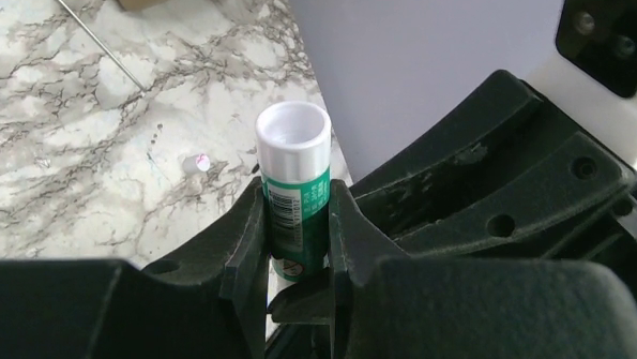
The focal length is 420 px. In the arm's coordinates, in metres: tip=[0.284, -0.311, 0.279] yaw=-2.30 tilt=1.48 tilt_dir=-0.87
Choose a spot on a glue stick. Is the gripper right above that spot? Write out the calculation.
Glue stick: at (293, 129)
Spot straight below the gripper: left of the picture
Offset right in the picture ≈ -0.038 m, ignoring height (the point only appears right of the landing spot because of the viewpoint)
Offset up in the picture ≈ -0.003 m
Picture right, in the arm's axes = (cos(yaw), sin(yaw)) = (cos(-2.30), sin(-2.30)) = (-0.666, -0.746)
Picture up, in the arm's axes = (-sin(yaw), cos(yaw)) = (0.746, -0.666)
Move = offset right · picture right + offset up · picture up = -0.038 · (-0.666, -0.746) + (-0.003) · (0.746, -0.666) = (0.023, 0.030) m
Target = tip + move = (0.284, -0.311) + (0.023, 0.030) = (0.307, -0.281) m
Distance to move = √(0.023² + 0.030²) = 0.038 m
Lined up (within 0.02 m)? 0.038 ≥ 0.02, so no
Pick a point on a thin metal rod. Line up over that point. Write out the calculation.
Thin metal rod: at (108, 51)
Spot straight below the gripper: left of the picture
Offset right in the picture ≈ 0.036 m
Offset up in the picture ≈ 0.212 m
Picture right, in the arm's axes = (cos(yaw), sin(yaw)) = (cos(-2.30), sin(-2.30)) = (-0.666, -0.746)
Picture up, in the arm's axes = (-sin(yaw), cos(yaw)) = (0.746, -0.666)
Move = offset right · picture right + offset up · picture up = 0.036 · (-0.666, -0.746) + 0.212 · (0.746, -0.666) = (0.134, -0.168) m
Target = tip + move = (0.284, -0.311) + (0.134, -0.168) = (0.418, -0.479) m
Distance to move = √(0.134² + (-0.168)²) = 0.215 m
Lined up before the move (within 0.02 m)? 0.215 ≥ 0.02, so no
